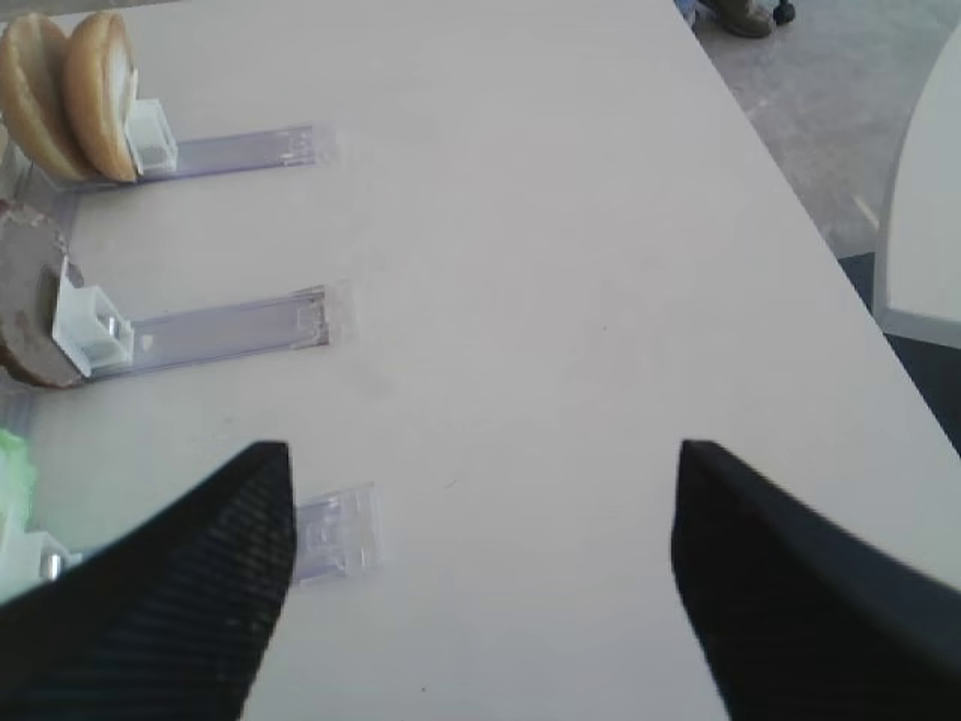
* **tool tip to the bun seen at (x=98, y=68) along axis:** 330 millimetres
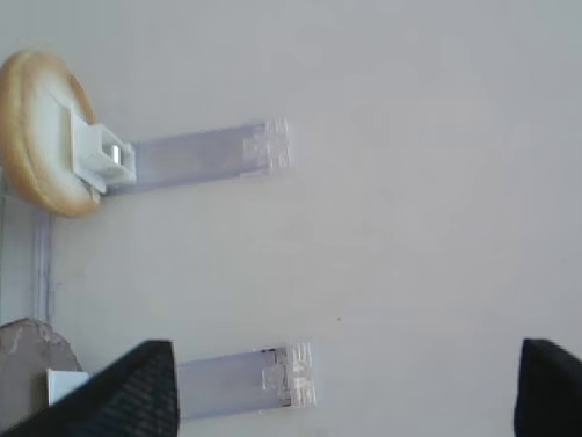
* **tool tip to the bun seen at (x=34, y=92) along axis:** 202 millimetres
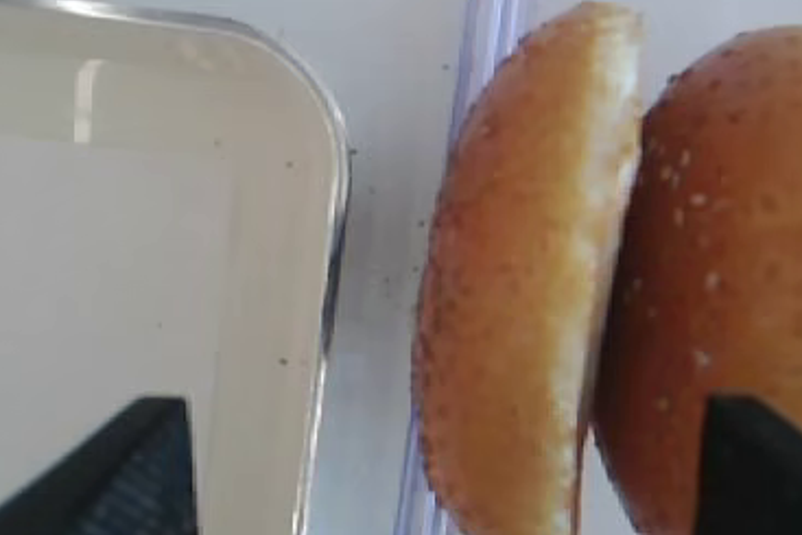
* **tool tip to the bun seen at (x=532, y=204) along axis:** 24 millimetres
